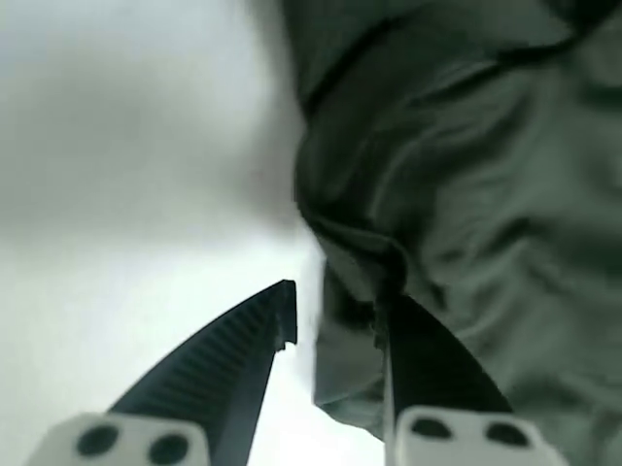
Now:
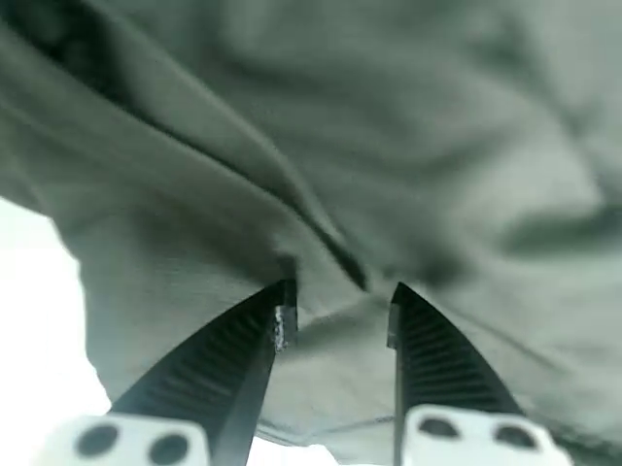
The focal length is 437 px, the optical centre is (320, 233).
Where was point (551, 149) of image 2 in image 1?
out of view
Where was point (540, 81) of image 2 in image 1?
out of view
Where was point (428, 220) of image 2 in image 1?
out of view
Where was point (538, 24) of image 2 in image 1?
out of view
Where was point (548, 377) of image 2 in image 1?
out of view
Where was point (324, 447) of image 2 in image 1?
out of view
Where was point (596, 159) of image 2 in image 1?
out of view
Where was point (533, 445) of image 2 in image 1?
on the gripper
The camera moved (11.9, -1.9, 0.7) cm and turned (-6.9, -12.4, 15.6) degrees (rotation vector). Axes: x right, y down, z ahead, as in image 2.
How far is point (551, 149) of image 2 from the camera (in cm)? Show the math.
In image 1: out of view, so can't triangulate
Depth ~ 11.3 cm
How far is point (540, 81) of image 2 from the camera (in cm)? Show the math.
In image 1: out of view, so can't triangulate
Depth ~ 10.5 cm
